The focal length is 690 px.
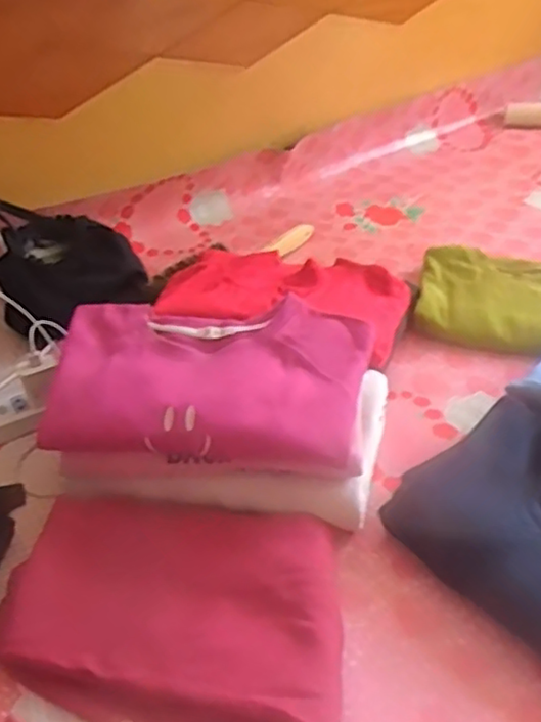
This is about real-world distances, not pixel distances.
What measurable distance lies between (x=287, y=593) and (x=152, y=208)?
31.83 inches

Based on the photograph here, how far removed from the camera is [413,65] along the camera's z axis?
1.51 meters

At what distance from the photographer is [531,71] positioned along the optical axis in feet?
5.64

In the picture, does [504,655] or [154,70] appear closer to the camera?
[504,655]

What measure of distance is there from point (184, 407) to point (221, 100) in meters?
0.79

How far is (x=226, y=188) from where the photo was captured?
132.2 cm

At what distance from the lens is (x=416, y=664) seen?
0.62 meters

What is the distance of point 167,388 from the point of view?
70.9 cm

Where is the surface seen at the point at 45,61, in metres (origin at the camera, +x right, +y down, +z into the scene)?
(-0.329, -0.432, 1.047)

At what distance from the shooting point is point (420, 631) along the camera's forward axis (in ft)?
2.12

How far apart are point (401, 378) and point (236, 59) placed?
0.66m

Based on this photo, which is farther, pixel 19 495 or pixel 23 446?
pixel 23 446

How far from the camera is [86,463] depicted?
71.8 centimetres

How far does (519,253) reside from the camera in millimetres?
1204

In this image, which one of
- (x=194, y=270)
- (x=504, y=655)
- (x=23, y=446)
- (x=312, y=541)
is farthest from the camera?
(x=194, y=270)

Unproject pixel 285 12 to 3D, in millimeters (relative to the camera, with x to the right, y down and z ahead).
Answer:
(25, -591, 1247)

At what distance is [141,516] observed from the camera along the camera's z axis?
0.72 meters

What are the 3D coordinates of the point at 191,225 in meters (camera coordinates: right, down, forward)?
(-0.147, -0.248, 1.311)

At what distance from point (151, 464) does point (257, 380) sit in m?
0.14

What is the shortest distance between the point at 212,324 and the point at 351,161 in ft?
2.55

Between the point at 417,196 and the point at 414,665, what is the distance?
3.183 ft

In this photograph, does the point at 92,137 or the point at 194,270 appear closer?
the point at 194,270

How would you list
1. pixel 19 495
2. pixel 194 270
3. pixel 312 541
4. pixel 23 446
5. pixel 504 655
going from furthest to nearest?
pixel 194 270, pixel 23 446, pixel 19 495, pixel 312 541, pixel 504 655
